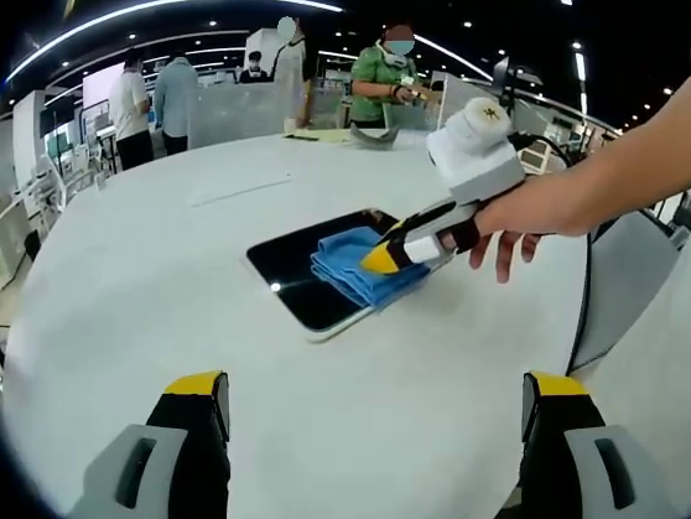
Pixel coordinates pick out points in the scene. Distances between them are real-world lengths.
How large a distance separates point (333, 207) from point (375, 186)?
0.148 m

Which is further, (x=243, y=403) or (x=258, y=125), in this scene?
(x=258, y=125)

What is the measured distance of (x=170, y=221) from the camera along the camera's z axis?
0.381 metres

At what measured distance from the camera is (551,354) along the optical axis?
0.203m

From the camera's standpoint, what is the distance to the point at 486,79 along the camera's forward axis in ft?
14.134

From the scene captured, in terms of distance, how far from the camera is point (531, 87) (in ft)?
12.288

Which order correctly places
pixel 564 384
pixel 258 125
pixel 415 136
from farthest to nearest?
pixel 415 136
pixel 258 125
pixel 564 384

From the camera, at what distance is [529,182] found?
167 mm

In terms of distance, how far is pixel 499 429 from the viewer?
0.486ft

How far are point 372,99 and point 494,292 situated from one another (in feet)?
5.002

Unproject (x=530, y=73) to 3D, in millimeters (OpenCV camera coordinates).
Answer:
(3869, -4074, 3495)

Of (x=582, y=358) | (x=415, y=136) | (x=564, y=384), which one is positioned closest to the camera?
(x=564, y=384)

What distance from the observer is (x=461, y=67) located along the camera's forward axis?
434.0 centimetres

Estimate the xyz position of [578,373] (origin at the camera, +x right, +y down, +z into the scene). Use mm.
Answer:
(250, 125, 178)

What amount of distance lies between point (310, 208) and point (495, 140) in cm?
32.4

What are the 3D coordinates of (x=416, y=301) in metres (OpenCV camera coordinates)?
(0.075, 0.045, 0.269)

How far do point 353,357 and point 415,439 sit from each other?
3.38 inches

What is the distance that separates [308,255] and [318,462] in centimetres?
22.8

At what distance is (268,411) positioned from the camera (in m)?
0.164

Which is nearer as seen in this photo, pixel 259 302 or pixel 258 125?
pixel 259 302

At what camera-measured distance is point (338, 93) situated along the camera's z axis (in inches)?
98.59

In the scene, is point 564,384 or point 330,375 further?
point 330,375

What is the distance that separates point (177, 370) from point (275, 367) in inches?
3.58
